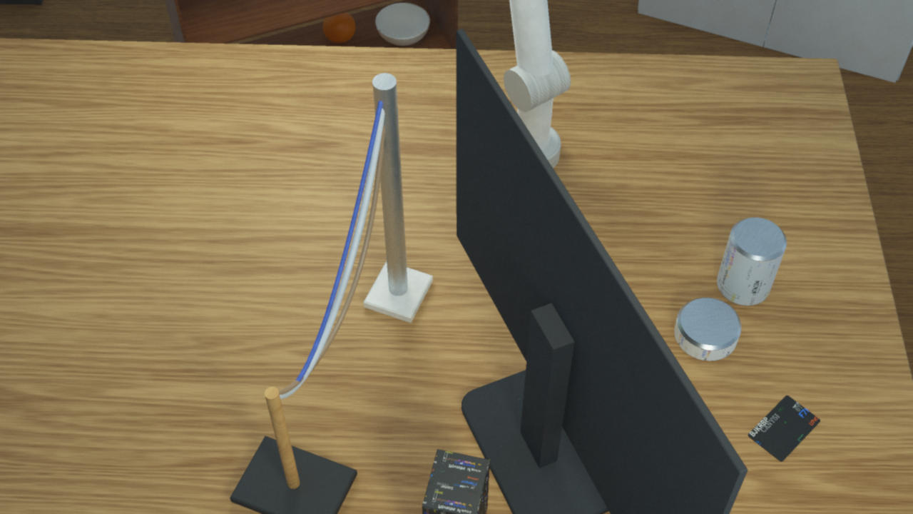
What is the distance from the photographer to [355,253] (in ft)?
4.520

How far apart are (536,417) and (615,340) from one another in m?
0.288

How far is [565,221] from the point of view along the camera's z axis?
1.155 meters

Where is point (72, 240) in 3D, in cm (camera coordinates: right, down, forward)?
(-55.4, -2.4, 168.4)

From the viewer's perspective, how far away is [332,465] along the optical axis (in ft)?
4.753

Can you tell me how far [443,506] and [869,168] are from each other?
6.634 feet

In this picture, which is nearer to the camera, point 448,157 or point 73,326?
point 73,326

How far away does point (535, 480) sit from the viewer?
1442mm

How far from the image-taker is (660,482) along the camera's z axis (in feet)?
3.744

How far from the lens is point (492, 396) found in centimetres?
151.4

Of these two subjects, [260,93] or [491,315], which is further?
[260,93]

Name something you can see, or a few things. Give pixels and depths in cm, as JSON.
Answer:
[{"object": "monitor", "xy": [572, 343], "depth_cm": 124.3}, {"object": "card", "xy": [784, 428], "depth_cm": 149.6}]

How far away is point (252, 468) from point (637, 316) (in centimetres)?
60.6

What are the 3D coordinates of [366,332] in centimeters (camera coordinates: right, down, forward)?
(-12.2, 10.2, 158.7)

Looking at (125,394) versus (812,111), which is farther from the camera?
(812,111)

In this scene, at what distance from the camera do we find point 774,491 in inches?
56.82

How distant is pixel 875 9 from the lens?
2.986m

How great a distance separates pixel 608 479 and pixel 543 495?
0.158 meters
